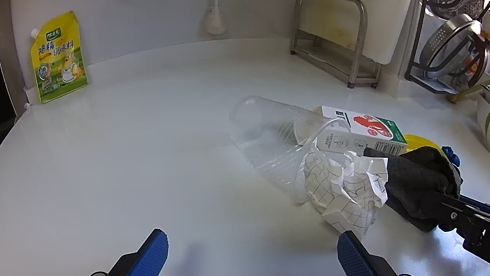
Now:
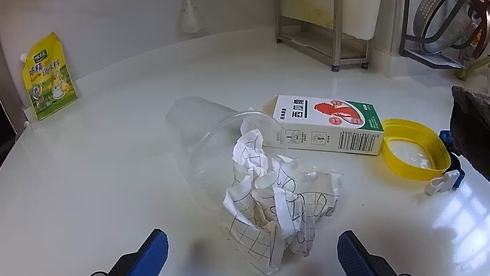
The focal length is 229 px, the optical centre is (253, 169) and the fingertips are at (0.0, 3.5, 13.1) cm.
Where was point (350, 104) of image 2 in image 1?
[378, 119]
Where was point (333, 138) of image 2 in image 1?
[369, 146]
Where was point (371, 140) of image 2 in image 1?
[397, 150]
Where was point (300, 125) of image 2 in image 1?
[345, 133]
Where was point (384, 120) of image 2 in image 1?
[403, 135]
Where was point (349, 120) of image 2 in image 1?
[382, 133]
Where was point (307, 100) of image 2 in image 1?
[346, 113]
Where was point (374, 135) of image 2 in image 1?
[400, 146]
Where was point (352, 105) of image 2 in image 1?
[379, 120]
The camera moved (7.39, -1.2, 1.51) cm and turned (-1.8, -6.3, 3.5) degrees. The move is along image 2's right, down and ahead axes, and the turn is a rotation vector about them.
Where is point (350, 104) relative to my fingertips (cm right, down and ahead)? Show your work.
In image 1: (378, 119)
Lens distortion: too large to triangulate
Estimated depth ≈ 20.3 cm
Right of the camera ≈ 9.5 cm
Down from the camera ≈ -6.3 cm
From the fingertips = (right, down, depth) − fingertips = (9.5, -6.3, 20.3) − (0.0, 3.5, 13.1) = (9.5, -9.8, 7.2) cm
Would the fingertips close on that exact spot? no
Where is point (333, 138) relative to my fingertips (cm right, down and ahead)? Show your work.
In image 1: (369, 146)
Lens distortion: too large to triangulate
Estimated depth ≈ 18.4 cm
Right of the camera ≈ 6.7 cm
Down from the camera ≈ -2.6 cm
From the fingertips = (right, down, depth) − fingertips = (6.7, -2.6, 18.4) − (0.0, 3.5, 13.1) = (6.7, -6.1, 5.3) cm
Would the fingertips close on that exact spot? no
